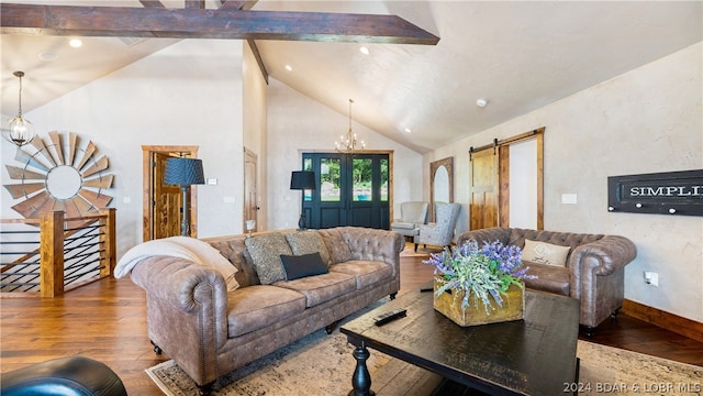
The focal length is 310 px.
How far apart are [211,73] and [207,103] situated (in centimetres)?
53

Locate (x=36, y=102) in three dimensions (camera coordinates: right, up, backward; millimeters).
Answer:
(-5008, 1512, -4984)

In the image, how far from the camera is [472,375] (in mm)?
1243

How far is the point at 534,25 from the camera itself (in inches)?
108

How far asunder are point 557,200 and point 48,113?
7.68 metres

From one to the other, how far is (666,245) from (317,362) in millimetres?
3061

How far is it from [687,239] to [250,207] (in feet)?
19.9

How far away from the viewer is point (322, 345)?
2426mm

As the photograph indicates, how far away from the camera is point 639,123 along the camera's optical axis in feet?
9.41

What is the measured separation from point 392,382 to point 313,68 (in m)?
5.71

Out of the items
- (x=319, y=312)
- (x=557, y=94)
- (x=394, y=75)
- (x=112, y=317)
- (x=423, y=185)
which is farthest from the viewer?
(x=423, y=185)

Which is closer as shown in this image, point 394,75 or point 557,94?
point 557,94

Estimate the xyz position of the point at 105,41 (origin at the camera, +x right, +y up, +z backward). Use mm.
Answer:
(-3490, 2225, -4453)

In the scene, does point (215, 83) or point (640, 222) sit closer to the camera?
point (640, 222)

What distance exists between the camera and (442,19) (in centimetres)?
310

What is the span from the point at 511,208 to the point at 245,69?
530cm

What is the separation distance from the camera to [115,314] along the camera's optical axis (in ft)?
10.1

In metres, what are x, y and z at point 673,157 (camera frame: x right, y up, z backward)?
(2.70, 0.34, -2.62)

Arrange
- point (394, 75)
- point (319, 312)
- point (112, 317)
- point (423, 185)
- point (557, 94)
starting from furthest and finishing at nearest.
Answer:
point (423, 185) > point (394, 75) > point (557, 94) > point (112, 317) > point (319, 312)

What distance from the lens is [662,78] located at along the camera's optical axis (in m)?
2.68

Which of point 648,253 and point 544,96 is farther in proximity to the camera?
point 544,96

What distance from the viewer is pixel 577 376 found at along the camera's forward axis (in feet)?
5.95

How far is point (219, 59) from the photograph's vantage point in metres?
5.33
